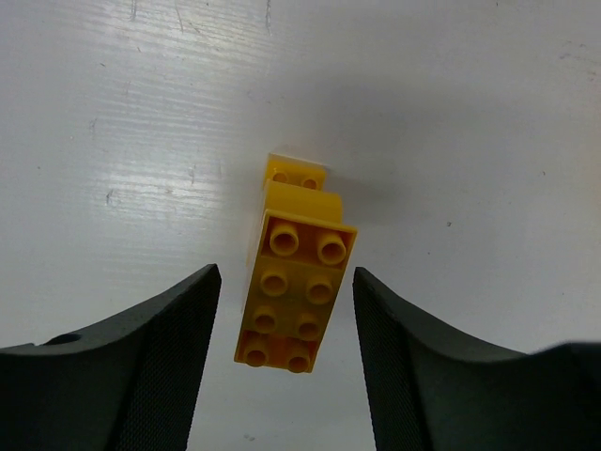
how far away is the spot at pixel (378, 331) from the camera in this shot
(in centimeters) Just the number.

10.1

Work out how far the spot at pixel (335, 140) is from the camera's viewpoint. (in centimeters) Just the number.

20.5

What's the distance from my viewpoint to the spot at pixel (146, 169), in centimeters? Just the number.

20.5

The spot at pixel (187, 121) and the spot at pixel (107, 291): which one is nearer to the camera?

spot at pixel (187, 121)

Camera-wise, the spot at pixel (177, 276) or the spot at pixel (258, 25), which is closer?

spot at pixel (258, 25)

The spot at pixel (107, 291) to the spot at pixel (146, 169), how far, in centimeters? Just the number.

8.7

